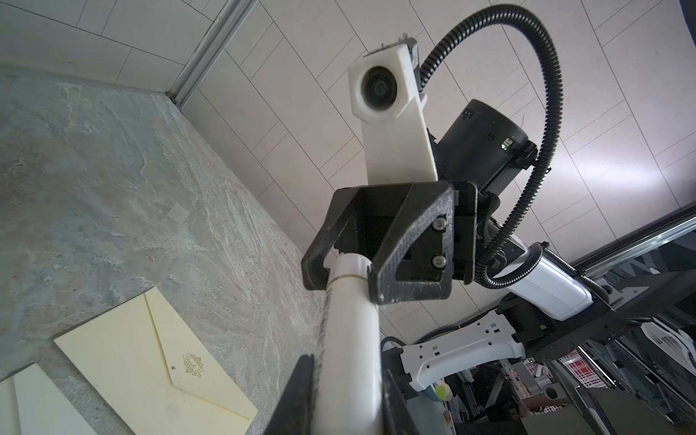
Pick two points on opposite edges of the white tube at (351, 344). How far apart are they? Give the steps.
Real size ≈ 2.2 cm
Opposite edges: (317, 344), (380, 344)
Size in pixels = 380 − 317 = 63 px
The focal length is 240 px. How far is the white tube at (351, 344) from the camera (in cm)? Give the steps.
Distance from the camera = focal length × real size ÷ size in pixels = 240 × 2.2 ÷ 63 = 8.4 cm
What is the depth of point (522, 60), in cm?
53.8
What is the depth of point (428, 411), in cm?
75.9
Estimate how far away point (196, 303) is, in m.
0.376
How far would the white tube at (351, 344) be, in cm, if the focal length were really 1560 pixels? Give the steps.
Distance from the camera = focal length × real size ÷ size in pixels = 1560 × 2.2 ÷ 63 = 54.5 cm
